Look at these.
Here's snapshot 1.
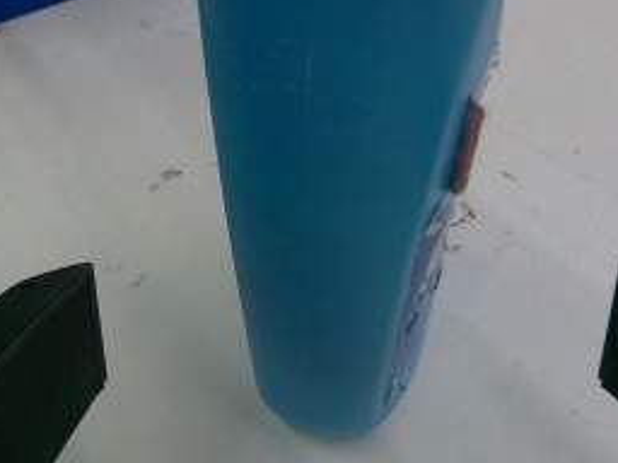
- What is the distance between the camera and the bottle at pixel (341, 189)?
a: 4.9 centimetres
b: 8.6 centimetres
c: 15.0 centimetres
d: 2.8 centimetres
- b
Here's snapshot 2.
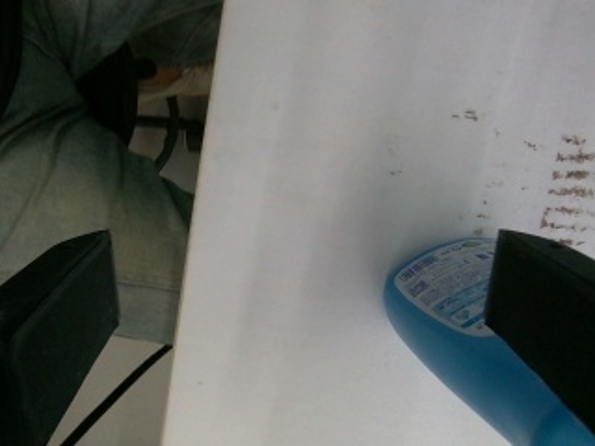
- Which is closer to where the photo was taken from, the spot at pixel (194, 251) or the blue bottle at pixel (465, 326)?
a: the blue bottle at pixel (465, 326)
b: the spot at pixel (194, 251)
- a
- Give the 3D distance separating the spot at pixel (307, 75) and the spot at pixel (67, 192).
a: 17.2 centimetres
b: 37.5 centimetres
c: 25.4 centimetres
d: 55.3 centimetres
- c
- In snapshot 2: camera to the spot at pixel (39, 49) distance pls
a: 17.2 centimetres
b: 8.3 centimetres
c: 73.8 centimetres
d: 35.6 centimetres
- d
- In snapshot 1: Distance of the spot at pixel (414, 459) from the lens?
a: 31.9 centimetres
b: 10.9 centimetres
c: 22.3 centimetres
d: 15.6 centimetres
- d
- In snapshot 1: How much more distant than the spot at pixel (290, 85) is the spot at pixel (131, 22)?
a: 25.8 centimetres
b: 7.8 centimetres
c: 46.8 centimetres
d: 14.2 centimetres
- a
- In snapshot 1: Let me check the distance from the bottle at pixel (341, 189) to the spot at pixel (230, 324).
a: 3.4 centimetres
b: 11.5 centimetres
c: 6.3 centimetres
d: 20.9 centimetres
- b
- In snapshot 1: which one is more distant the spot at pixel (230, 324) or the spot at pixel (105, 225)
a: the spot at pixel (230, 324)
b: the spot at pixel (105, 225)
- b
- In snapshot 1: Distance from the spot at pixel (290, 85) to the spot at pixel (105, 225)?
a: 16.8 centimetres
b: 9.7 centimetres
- a
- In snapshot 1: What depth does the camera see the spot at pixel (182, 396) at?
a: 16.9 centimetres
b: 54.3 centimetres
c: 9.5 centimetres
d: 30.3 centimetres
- a
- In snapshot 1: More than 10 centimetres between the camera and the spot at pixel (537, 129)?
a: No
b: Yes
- b
